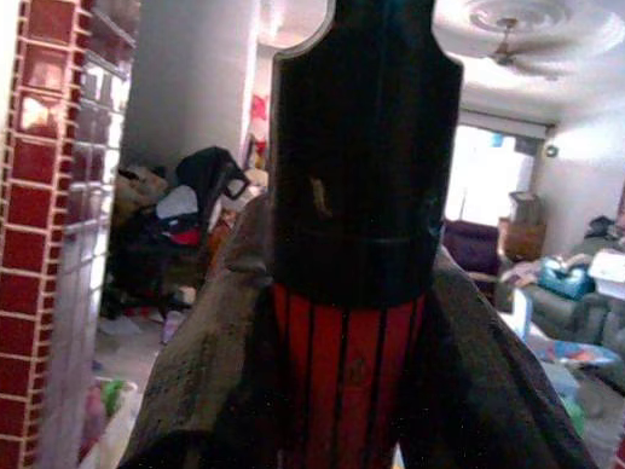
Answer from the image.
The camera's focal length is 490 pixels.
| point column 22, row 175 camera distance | 49 cm |
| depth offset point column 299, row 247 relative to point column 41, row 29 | -40 cm |
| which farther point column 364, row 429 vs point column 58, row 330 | point column 58, row 330 |
